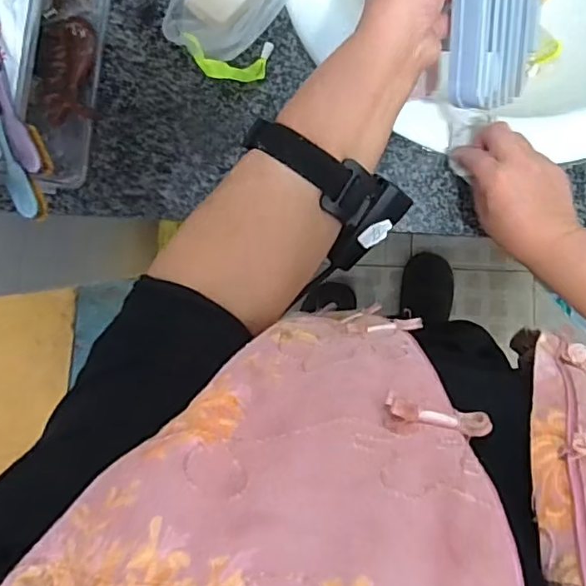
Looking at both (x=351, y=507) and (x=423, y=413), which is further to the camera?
(x=423, y=413)

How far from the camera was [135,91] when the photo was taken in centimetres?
54.6

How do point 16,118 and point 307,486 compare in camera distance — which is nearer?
point 307,486

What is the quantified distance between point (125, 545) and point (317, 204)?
202 mm

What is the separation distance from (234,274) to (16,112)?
21.8 cm

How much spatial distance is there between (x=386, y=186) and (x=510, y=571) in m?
0.252

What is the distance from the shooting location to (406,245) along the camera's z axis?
4.252ft

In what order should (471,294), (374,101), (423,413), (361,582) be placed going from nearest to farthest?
(361,582) → (423,413) → (374,101) → (471,294)

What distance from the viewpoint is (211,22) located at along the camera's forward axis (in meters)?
0.521

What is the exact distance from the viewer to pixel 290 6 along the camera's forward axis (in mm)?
522

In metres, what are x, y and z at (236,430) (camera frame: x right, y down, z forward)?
(-0.019, 0.047, 0.219)

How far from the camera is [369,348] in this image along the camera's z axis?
274mm

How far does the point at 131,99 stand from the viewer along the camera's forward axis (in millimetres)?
546

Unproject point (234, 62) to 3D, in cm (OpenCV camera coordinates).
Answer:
(-5.8, -23.0, 53.5)

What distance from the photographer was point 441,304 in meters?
1.292

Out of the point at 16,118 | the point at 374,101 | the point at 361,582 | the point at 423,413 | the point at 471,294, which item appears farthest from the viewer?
the point at 471,294

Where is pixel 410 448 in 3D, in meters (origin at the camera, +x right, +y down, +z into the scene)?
(0.043, 0.054, 0.209)

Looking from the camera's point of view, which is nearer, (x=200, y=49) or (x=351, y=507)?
(x=351, y=507)

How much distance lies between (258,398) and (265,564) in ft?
0.236

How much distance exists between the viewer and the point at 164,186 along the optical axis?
56.2cm

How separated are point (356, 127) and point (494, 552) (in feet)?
0.773

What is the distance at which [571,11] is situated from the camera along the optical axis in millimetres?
593
